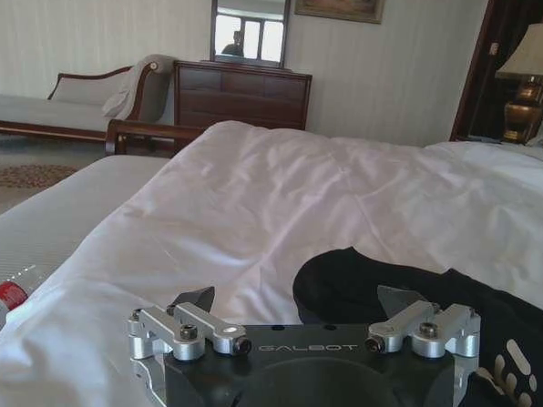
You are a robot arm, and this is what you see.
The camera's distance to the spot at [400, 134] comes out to 12.0 feet.
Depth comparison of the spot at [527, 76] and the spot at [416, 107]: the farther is the spot at [416, 107].
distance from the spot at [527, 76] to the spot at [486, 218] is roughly 6.4 feet
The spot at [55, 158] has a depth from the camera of 9.8 feet.
